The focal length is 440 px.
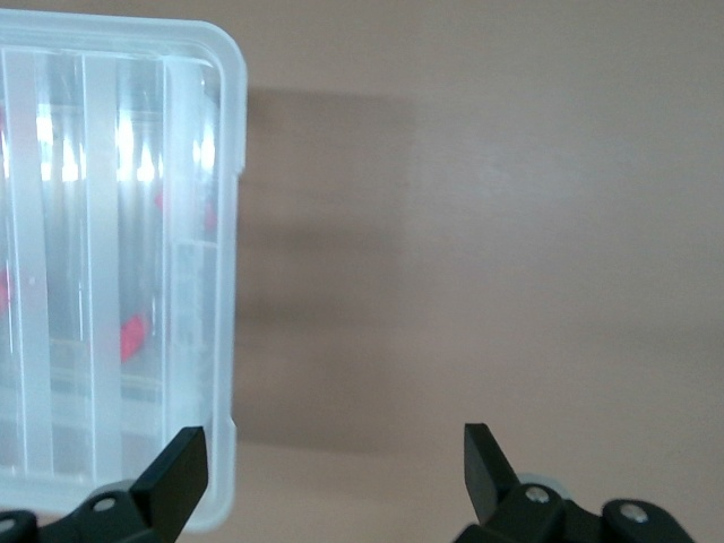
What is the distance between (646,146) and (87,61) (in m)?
0.529

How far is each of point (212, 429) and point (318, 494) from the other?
0.260 m

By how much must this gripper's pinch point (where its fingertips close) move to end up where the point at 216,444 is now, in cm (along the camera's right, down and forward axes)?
(-10.3, 7.2, 17.1)

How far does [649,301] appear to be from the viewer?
48.0 cm

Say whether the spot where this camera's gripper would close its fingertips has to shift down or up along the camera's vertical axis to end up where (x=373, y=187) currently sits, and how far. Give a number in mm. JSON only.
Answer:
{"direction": "up", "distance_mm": 154}

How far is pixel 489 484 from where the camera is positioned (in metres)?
0.117

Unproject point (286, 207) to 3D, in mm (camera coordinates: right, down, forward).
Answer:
(-88, -74, 491)

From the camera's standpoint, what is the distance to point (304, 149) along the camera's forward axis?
1.575ft

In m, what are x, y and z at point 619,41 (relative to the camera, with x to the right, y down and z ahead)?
(0.260, -0.237, 0.442)

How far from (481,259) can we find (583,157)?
151 millimetres

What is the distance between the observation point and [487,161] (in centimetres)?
46.9

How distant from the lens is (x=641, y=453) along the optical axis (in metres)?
0.507

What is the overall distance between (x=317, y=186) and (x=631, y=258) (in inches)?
13.92

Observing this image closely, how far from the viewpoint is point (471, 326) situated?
1.634 feet

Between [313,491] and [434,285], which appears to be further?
[313,491]

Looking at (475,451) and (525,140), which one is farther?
(525,140)

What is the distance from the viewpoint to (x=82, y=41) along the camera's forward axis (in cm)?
31.0

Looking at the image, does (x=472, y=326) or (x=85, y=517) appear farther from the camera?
(x=472, y=326)

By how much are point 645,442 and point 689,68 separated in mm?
411

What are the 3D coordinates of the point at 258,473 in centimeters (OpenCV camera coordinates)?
(-13.3, 25.0, 54.4)

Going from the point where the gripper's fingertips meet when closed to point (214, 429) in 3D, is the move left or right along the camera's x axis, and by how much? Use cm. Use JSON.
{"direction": "left", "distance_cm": 10.5}

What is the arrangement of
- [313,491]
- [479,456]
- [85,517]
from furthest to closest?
[313,491] → [479,456] → [85,517]

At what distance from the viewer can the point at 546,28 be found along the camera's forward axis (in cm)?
44.5

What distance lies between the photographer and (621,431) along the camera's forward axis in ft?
1.654

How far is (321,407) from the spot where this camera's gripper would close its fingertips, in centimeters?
37.7

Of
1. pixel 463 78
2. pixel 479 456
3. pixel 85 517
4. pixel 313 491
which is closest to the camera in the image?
pixel 85 517

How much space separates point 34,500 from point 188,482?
34.8 cm
